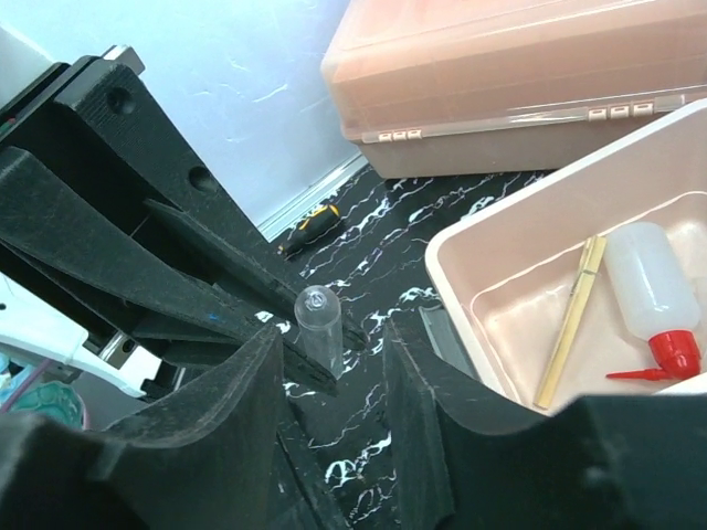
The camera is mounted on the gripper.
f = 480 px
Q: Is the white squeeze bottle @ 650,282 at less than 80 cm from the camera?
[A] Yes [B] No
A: A
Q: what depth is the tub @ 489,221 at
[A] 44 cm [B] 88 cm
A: A
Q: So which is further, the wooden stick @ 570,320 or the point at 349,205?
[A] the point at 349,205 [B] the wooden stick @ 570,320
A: A
